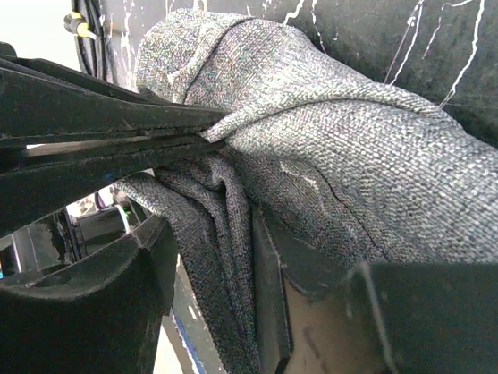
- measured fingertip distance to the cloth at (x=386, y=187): 75 mm
